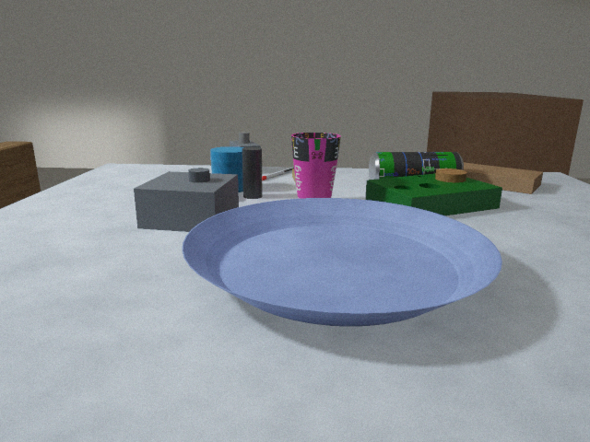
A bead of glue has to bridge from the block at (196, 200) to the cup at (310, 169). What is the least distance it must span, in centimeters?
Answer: 7.5
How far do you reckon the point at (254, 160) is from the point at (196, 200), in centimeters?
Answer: 15.0
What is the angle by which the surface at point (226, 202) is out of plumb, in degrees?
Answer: 0
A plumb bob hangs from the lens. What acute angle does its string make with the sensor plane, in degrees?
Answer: 18
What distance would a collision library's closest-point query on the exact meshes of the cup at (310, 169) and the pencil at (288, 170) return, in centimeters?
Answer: 12.5
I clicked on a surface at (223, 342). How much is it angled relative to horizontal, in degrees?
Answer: 0
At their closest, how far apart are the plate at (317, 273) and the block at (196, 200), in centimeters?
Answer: 1.9
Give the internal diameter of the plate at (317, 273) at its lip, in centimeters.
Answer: 26.1
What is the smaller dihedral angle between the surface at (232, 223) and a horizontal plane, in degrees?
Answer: 41
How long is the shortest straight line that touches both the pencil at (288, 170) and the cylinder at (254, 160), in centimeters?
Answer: 8.2
